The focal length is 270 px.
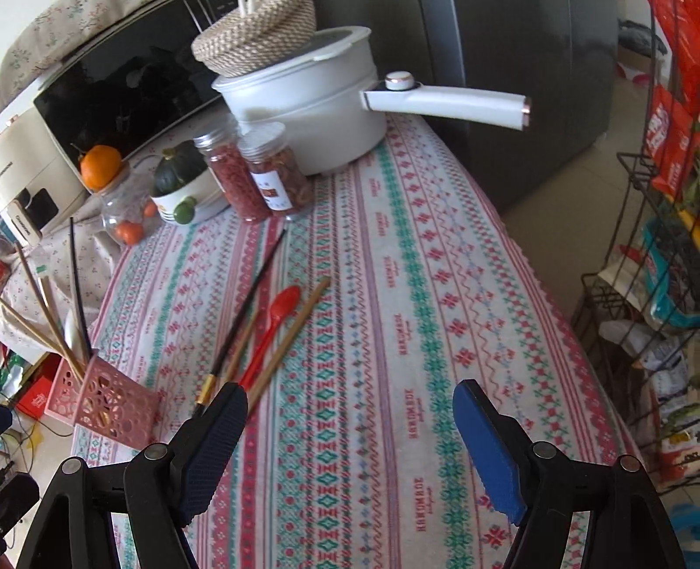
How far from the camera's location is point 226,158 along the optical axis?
0.348 meters

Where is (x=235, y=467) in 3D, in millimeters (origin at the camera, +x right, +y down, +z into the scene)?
(-101, 149, 238)

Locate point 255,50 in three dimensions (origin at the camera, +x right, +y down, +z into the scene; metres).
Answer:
(-0.112, -0.286, 0.286)

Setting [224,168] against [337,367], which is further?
[224,168]

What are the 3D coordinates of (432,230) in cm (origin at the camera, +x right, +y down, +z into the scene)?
(8.8, -6.9, 33.8)

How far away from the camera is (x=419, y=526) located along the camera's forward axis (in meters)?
0.176

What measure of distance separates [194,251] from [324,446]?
339 mm

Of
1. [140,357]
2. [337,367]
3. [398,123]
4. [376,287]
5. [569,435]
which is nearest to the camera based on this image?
[569,435]

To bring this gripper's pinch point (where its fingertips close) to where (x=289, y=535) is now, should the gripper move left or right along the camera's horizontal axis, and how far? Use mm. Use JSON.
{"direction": "left", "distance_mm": 48}

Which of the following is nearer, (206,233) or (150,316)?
(150,316)

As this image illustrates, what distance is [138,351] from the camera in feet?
1.142

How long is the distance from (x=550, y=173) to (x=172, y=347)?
957 mm

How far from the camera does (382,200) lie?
38.9 cm

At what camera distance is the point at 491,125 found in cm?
50.7

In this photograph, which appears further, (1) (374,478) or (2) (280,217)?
(2) (280,217)

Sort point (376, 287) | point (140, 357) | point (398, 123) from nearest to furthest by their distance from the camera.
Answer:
point (376, 287)
point (140, 357)
point (398, 123)

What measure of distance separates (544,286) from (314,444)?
0.247 m

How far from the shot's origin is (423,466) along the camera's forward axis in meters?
0.205

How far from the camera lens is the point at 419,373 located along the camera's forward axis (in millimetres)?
251

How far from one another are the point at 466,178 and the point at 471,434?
358mm

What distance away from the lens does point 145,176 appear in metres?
0.471

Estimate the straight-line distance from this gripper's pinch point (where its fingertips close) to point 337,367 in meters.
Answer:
0.148

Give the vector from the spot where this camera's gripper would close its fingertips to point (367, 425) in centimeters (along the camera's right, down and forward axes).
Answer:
(1.1, 6.5, 10.7)

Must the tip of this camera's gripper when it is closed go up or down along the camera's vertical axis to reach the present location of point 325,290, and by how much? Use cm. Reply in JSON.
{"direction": "up", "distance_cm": 4.0}

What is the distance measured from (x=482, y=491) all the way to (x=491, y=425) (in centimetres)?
14.5

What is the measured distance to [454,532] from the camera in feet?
0.547

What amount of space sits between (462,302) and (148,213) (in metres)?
0.563
